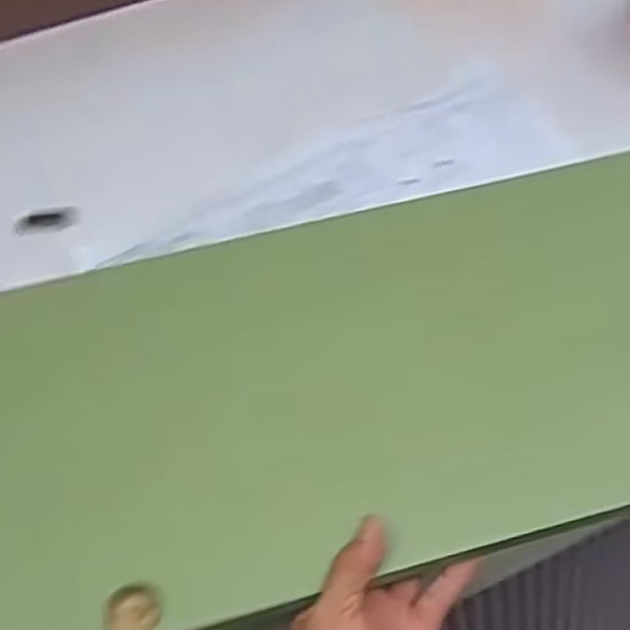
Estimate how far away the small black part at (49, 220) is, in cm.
75.7
